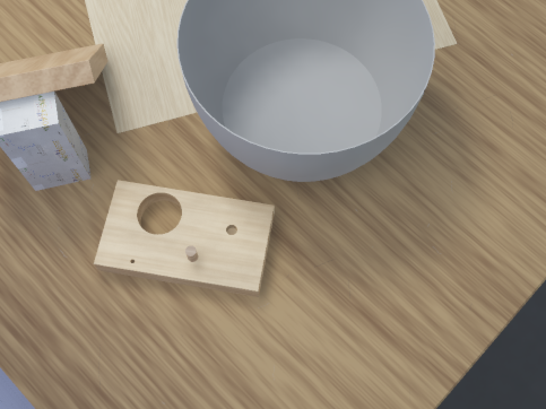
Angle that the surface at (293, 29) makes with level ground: 64 degrees
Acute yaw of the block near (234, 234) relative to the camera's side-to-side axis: 10 degrees
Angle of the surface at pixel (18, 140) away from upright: 0 degrees
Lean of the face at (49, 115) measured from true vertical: 90 degrees
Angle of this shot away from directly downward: 21 degrees
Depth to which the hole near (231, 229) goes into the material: 10 mm
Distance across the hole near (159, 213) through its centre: 47 mm
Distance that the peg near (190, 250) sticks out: 21 mm
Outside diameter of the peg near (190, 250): 11 mm
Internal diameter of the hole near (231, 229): 12 mm
